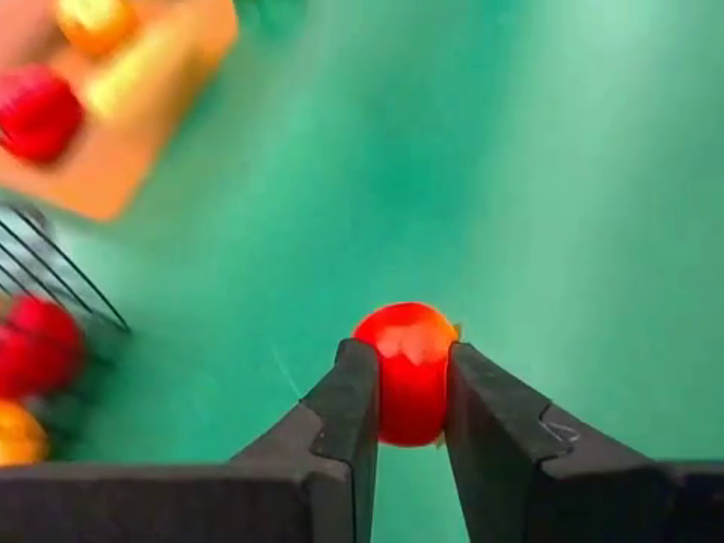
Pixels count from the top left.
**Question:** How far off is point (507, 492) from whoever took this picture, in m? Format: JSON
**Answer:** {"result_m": 0.065}

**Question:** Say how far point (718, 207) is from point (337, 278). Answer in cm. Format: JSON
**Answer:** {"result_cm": 27.2}

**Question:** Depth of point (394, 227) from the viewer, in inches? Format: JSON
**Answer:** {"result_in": 14.3}

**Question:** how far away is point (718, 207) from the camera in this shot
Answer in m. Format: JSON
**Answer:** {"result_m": 0.337}

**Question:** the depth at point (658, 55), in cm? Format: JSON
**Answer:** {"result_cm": 39.6}

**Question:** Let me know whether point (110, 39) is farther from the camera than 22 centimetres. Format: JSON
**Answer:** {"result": true}

